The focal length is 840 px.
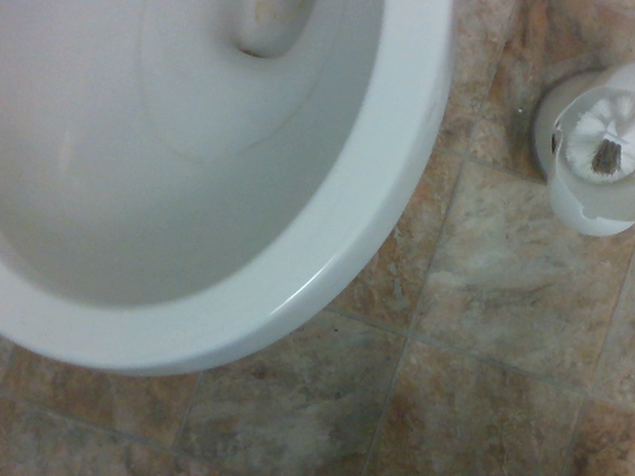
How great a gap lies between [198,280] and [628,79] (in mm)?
401

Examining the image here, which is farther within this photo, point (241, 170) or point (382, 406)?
point (382, 406)

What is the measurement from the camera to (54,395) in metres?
0.91

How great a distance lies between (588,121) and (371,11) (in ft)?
1.01

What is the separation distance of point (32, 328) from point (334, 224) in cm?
20.1

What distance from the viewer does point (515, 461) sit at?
34.17 inches

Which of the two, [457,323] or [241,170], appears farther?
[457,323]

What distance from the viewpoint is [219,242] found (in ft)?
2.05

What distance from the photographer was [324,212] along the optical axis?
515mm

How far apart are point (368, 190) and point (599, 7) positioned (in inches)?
19.61

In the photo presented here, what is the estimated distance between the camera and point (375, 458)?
0.88 meters

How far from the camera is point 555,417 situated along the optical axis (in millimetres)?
865

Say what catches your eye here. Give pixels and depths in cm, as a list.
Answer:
- mottled brown tile floor [491, 437]: 87.1 cm

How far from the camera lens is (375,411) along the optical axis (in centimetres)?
88.3

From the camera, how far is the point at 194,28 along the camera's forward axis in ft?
2.48

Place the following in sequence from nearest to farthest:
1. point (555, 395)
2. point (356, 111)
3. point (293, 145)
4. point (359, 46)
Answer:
1. point (356, 111)
2. point (359, 46)
3. point (293, 145)
4. point (555, 395)

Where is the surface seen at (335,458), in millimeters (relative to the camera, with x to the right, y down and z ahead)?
(19, 232, 885)

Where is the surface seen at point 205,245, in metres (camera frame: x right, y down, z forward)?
(-0.083, 0.006, 0.629)
